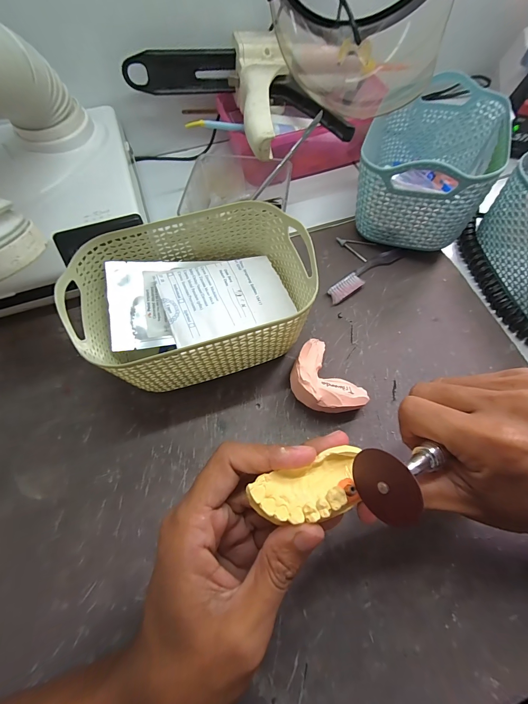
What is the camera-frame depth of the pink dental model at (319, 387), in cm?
25.0
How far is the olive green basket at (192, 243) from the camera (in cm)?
25.3
